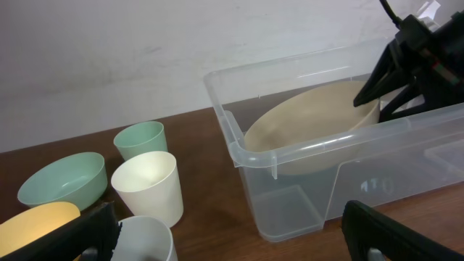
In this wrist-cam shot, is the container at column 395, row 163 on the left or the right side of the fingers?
Right
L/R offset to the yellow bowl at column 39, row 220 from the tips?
0.250 m left
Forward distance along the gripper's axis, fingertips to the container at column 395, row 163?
0.134 m
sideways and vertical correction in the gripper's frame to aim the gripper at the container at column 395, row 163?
0.171 m right, then 0.066 m down
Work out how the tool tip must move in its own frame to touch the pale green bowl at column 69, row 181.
0.289 m left, then 0.192 m down, then 0.262 m forward
